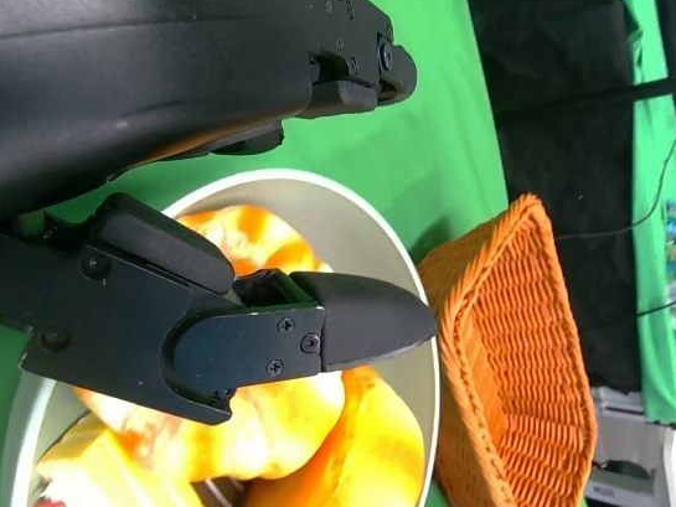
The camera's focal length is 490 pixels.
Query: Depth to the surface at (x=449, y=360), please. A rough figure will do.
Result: 0.30 m
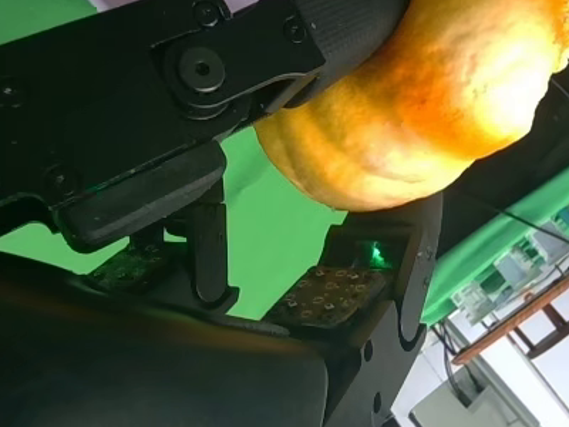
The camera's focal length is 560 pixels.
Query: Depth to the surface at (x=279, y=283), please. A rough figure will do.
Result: 0.54 m
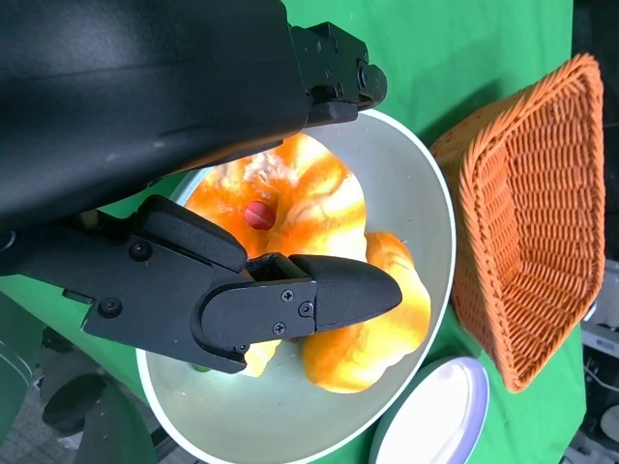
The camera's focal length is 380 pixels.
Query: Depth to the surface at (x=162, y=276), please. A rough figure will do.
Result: 0.09 m
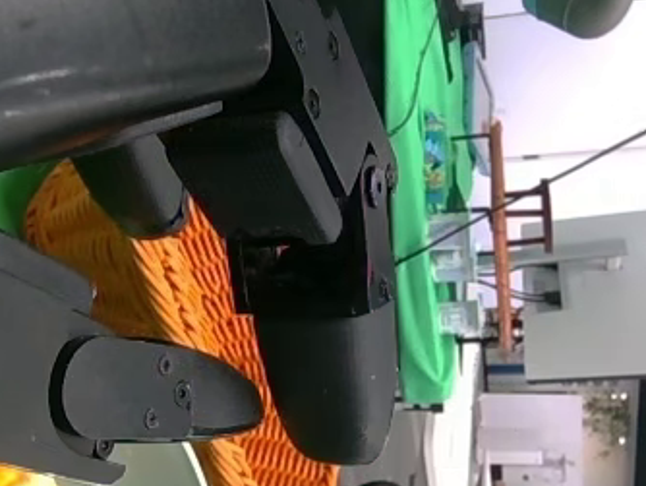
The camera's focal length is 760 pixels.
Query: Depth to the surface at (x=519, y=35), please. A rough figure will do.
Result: 2.15 m
